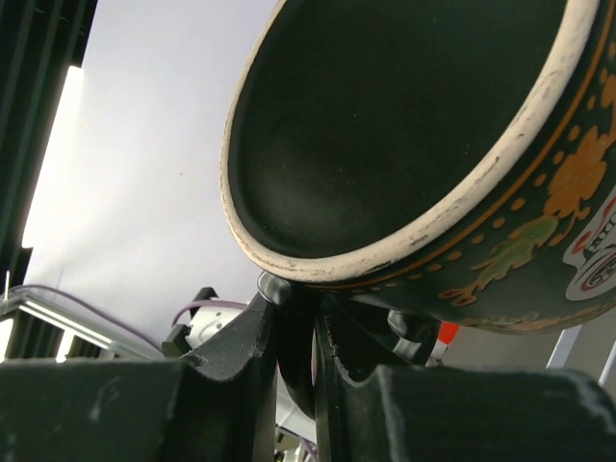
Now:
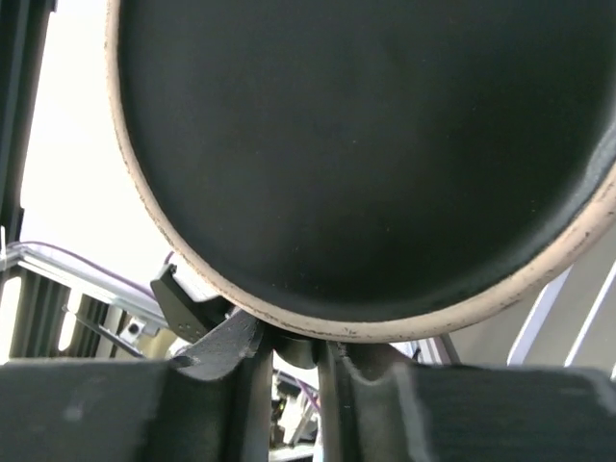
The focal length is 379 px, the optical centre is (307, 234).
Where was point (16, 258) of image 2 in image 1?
[18, 302]
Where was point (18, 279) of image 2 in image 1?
[11, 321]
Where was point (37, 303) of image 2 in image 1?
[27, 345]
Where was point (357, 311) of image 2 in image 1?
moved
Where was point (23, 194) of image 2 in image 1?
[25, 235]
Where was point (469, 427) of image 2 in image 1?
on the gripper
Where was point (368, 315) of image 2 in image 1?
moved
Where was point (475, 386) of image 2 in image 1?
on the gripper
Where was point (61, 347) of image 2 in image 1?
hidden
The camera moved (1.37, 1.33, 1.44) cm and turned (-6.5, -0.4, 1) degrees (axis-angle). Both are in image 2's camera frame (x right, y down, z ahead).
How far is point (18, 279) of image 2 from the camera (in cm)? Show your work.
Match in image 1: (11, 321)
Lens distortion: small
With the camera's turn undone = (11, 321) rotated by (6.5, 0.4, -1) degrees = (22, 281)
Shift in x = 22 − 18 = 4 px, too small to triangulate
Depth by eye ≈ 230.9 cm
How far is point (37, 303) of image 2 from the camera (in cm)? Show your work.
Match in image 1: (27, 345)
Lens distortion: small
With the camera's turn undone = (27, 345) rotated by (6.5, 0.4, -1) degrees = (40, 304)
Shift in x = 40 − 37 = 3 px, too small to triangulate
Depth by eye ≈ 237.1 cm
